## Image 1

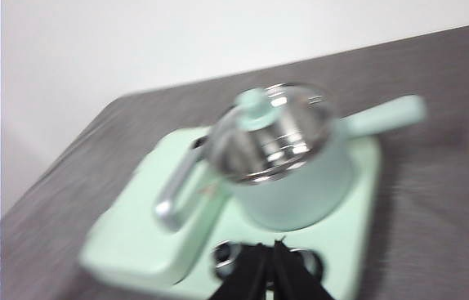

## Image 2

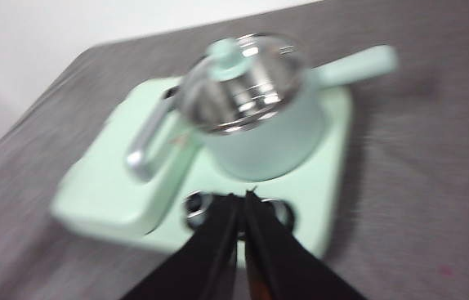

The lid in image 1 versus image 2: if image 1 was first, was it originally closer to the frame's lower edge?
yes
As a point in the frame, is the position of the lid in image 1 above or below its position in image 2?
below
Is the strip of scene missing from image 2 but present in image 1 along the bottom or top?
top
